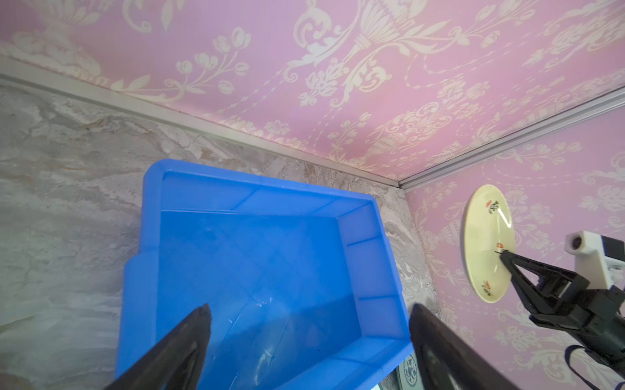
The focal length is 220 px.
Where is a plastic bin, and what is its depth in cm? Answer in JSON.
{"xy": [272, 249], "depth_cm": 33.7}
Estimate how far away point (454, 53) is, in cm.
33.6
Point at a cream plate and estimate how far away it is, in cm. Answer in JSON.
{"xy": [489, 230], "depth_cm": 33.2}
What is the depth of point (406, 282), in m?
0.589
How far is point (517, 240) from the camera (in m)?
0.611
